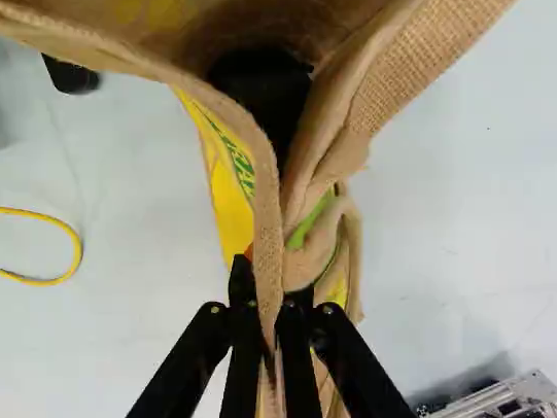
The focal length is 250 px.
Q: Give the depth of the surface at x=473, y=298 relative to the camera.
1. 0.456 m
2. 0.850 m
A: 1
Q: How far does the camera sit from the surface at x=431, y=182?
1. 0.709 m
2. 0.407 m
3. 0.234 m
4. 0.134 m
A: 2
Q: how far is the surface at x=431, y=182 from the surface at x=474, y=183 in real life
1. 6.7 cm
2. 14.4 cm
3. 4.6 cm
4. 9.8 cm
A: 1
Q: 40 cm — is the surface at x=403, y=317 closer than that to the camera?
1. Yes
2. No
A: 2
